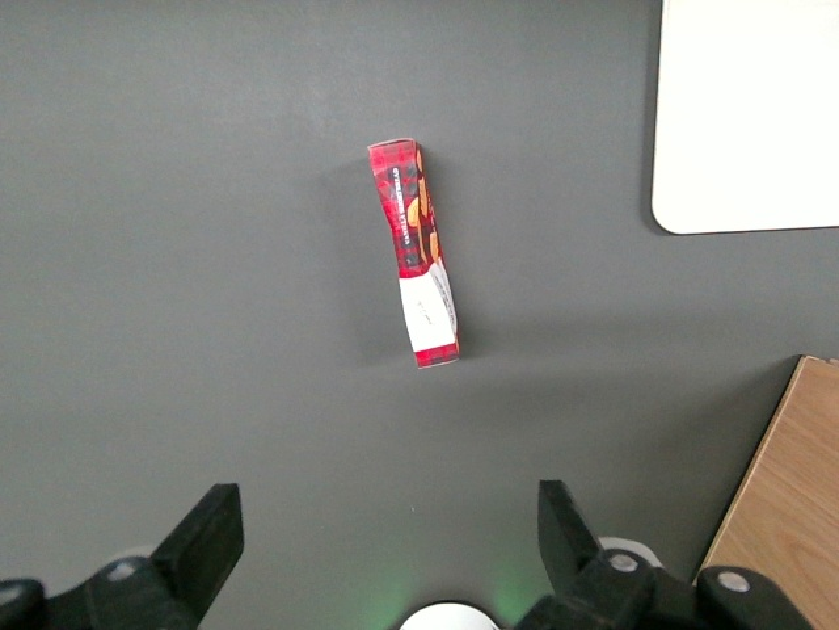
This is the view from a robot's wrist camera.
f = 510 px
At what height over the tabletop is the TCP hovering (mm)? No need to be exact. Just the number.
425

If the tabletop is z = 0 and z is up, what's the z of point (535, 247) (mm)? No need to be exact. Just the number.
0

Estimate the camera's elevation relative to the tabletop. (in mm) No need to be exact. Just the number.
570

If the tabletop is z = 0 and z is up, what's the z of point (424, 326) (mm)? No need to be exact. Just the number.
97

